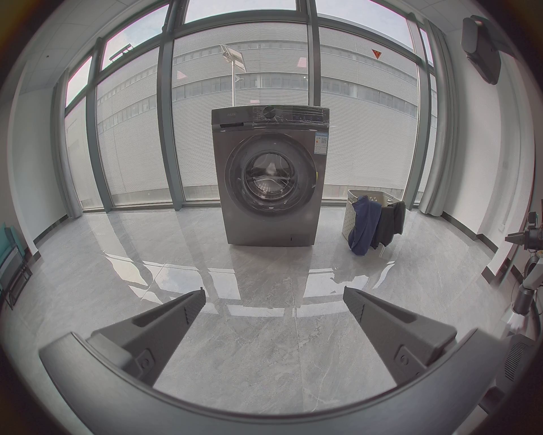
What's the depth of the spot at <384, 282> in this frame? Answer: 66.7 cm
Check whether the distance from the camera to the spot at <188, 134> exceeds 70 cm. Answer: yes
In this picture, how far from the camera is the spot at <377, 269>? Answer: 75.6 cm
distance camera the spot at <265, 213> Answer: 85.1 cm
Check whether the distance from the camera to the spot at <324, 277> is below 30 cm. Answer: no
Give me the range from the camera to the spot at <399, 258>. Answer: 81.3 cm
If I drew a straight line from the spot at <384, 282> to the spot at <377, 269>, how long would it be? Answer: 10.2 cm
